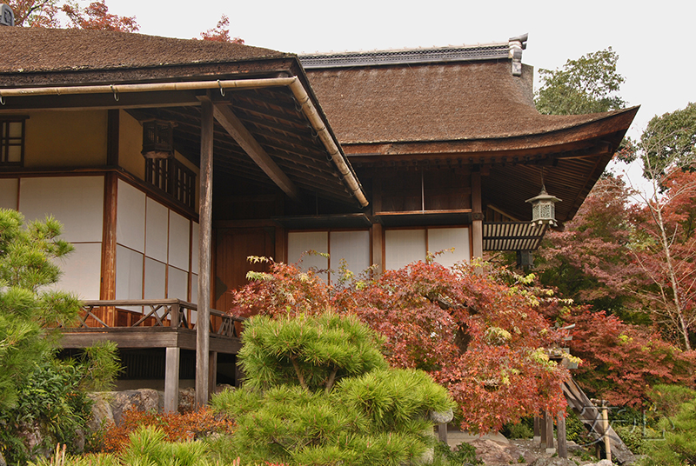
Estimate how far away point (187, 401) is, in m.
6.994
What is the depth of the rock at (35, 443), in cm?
450.8
